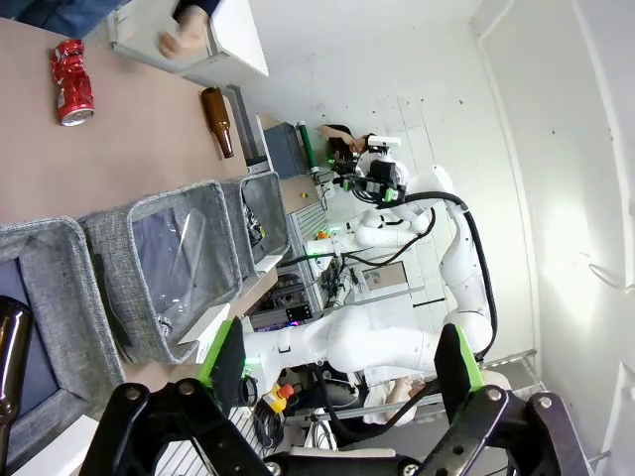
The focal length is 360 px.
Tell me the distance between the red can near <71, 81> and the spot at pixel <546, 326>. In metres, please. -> roughly 3.86 m
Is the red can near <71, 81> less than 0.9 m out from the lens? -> yes
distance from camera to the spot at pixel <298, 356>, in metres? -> roughly 0.95 m
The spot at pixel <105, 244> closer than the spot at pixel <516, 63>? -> yes
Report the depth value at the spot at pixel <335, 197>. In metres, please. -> roughly 2.92 m
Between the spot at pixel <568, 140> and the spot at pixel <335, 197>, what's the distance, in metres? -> roughly 1.91 m
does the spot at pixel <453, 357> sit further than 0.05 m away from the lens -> yes
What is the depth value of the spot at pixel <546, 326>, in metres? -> roughly 3.02 m
